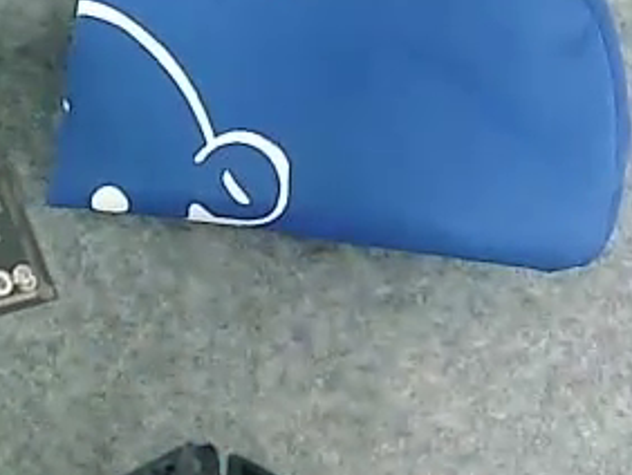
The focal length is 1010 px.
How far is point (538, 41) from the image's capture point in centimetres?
28.5

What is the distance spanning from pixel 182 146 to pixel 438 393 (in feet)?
0.344

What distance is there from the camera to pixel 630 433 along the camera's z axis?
312 millimetres

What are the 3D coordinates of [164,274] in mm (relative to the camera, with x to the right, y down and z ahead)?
(-42, 10, 280)

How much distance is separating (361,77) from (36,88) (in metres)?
0.088

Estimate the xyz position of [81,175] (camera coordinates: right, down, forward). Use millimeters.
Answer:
(-61, -16, 261)

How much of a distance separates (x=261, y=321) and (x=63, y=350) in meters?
0.055

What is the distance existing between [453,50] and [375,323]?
80mm

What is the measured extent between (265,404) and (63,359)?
0.057 m

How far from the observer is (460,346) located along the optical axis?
30.1cm

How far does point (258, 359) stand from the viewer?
28.4cm

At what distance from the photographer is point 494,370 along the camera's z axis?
30.3cm

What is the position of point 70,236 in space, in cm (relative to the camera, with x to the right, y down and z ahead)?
(-6.7, 0.0, 27.5)

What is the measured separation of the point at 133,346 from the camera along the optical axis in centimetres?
27.6

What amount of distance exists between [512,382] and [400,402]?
0.036 meters

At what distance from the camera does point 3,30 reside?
0.909 ft

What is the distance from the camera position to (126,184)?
10.34 inches

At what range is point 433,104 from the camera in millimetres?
278
